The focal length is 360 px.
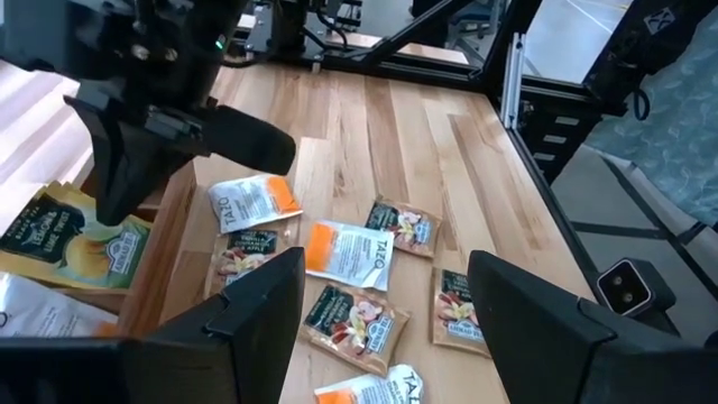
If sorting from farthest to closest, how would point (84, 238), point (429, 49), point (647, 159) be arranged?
1. point (647, 159)
2. point (429, 49)
3. point (84, 238)

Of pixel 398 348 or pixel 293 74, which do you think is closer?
pixel 398 348

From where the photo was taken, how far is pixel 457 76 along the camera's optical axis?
0.650m

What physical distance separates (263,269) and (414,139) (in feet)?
1.469

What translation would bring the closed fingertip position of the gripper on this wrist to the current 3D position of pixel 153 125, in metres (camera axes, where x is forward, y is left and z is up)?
(0.090, 0.125, 0.063)

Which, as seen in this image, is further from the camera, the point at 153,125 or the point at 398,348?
the point at 398,348

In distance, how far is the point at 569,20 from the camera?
304.7 centimetres

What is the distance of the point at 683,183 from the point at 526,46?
1973 mm

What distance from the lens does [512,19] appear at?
22.24 inches

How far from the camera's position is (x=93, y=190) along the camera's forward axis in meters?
0.330

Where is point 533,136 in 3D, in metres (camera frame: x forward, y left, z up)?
(0.709, -0.337, 0.134)

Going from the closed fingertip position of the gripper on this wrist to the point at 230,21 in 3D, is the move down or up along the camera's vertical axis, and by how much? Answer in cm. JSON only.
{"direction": "up", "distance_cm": 13.1}

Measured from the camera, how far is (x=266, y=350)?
0.237 ft

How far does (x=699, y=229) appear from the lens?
1.860 meters

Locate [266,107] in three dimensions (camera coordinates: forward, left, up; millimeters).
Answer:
(505, 132, 136)

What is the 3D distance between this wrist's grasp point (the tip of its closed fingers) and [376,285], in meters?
0.224

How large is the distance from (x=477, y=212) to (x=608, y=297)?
15.3 centimetres

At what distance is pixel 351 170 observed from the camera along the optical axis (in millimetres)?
440

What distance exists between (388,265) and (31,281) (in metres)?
0.259

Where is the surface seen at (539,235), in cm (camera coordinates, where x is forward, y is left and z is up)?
(41.8, -20.5, -3.5)

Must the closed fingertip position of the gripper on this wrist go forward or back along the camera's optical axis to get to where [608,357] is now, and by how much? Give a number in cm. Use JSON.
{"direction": "back", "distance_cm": 5.3}

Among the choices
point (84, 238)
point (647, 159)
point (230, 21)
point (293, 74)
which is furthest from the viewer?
point (647, 159)

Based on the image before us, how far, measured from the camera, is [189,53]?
0.658 ft

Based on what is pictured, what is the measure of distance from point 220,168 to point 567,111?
62.3 cm

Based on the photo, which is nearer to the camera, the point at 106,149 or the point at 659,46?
the point at 106,149

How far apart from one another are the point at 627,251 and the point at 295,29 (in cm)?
181.9

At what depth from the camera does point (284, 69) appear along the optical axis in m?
0.591
